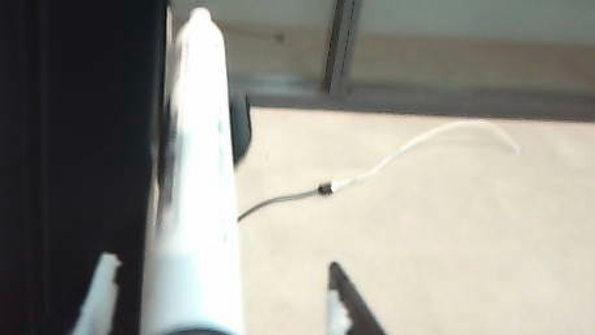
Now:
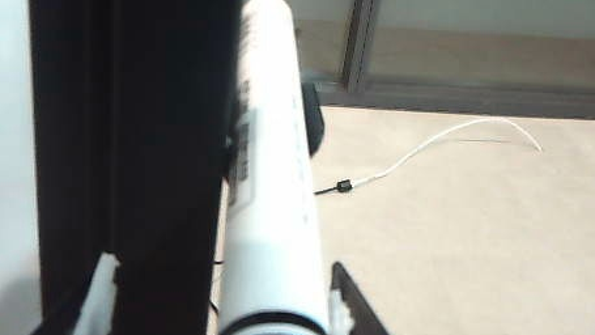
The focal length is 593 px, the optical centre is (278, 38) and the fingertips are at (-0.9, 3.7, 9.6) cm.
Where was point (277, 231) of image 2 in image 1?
[197, 251]
